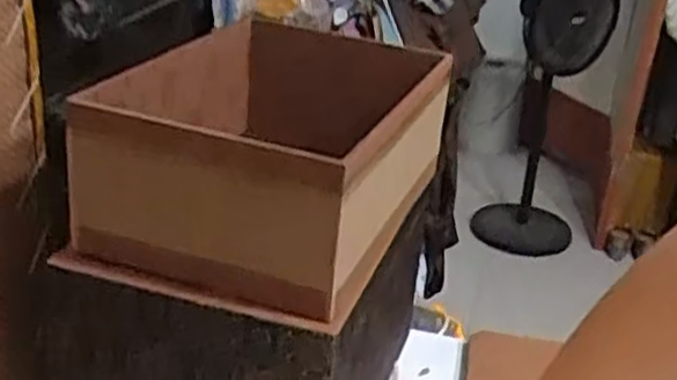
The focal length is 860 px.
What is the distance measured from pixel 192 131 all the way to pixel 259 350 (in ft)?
0.604

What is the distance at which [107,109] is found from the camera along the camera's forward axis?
680 mm

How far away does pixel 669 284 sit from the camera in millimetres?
232

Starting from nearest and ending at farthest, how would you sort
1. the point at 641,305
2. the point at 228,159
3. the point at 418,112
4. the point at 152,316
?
the point at 641,305 < the point at 228,159 < the point at 152,316 < the point at 418,112

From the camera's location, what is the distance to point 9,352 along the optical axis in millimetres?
791

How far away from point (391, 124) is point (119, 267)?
259 millimetres

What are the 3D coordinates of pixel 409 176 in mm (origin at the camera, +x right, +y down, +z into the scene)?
(69, -13, 839)

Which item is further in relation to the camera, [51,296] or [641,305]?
[51,296]

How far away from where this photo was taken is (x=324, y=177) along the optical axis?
0.693 metres

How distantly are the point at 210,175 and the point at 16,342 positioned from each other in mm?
270

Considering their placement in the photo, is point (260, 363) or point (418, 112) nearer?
point (260, 363)

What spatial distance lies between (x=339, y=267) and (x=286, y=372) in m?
0.097

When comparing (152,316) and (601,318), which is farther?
(152,316)

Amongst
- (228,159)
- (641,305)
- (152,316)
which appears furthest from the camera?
(152,316)

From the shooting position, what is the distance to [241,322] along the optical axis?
69.1 centimetres

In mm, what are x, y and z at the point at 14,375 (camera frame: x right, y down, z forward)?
(-296, 170, 799)

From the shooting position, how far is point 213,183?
0.678 m

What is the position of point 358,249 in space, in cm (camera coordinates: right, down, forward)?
(1.7, 5.0, 72.9)

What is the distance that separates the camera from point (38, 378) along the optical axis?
0.809 meters

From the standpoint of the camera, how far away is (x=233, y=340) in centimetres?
70.2

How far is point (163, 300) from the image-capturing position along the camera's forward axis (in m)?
0.709

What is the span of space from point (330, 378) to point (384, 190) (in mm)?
170
